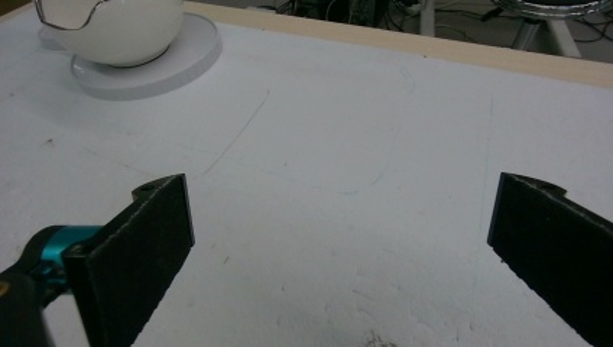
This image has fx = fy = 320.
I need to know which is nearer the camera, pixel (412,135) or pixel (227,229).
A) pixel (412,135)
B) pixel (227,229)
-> B
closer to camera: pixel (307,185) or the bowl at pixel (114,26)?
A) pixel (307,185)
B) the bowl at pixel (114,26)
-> A
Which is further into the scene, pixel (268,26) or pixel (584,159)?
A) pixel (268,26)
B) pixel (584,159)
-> A
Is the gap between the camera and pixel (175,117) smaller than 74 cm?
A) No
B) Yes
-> B
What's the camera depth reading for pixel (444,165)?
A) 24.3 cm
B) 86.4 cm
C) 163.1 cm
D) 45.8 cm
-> A
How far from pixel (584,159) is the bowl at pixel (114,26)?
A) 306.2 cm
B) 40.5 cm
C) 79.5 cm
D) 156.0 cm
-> B
